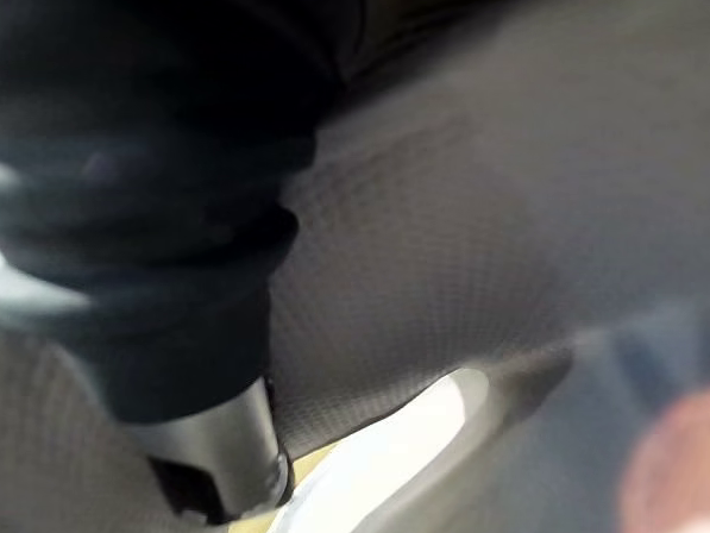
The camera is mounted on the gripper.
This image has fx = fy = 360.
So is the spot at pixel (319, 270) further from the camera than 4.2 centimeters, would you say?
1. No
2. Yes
2
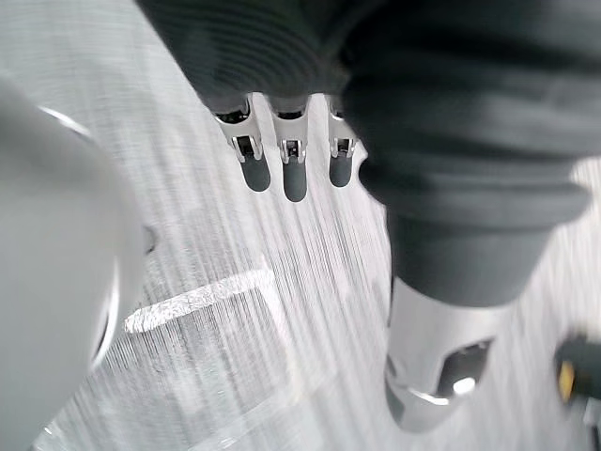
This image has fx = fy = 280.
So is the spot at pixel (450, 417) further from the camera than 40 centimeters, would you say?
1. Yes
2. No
1
